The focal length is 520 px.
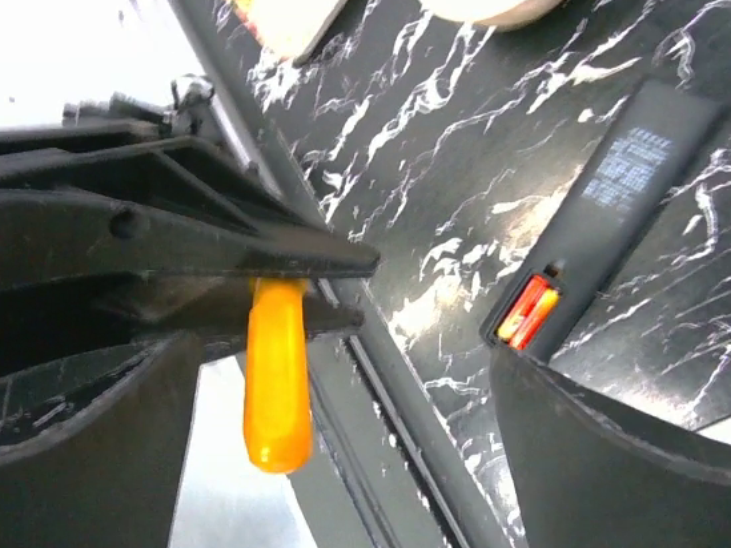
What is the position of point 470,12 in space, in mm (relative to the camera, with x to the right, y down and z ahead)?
(61, -153, 311)

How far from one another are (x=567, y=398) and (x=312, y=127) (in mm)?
403

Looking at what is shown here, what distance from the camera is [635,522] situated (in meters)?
0.08

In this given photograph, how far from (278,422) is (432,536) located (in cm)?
30.7

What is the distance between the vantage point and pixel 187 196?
0.16m

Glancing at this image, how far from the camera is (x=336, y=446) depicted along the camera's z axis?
42.6 cm

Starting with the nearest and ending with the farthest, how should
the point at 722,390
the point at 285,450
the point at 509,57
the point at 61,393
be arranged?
the point at 285,450 < the point at 61,393 < the point at 722,390 < the point at 509,57

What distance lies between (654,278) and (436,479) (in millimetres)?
206

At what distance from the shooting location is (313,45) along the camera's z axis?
463mm

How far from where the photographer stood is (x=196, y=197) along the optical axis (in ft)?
0.54

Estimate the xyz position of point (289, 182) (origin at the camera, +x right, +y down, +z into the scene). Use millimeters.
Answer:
(-69, -83, 475)

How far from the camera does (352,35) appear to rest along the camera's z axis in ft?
1.45

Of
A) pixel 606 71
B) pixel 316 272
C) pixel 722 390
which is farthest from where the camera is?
pixel 606 71

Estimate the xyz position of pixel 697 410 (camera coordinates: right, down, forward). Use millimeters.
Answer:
(180, 74, 284)

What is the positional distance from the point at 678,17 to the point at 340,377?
0.33 metres

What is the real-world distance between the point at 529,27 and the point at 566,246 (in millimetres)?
153

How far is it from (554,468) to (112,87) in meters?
0.73

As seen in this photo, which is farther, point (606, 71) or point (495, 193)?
point (495, 193)

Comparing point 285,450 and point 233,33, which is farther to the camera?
point 233,33

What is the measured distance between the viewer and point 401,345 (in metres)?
0.40

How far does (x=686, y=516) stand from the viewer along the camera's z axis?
0.211 ft

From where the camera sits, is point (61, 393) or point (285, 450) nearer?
point (285, 450)

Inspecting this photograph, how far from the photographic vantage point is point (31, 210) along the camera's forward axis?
0.11 m
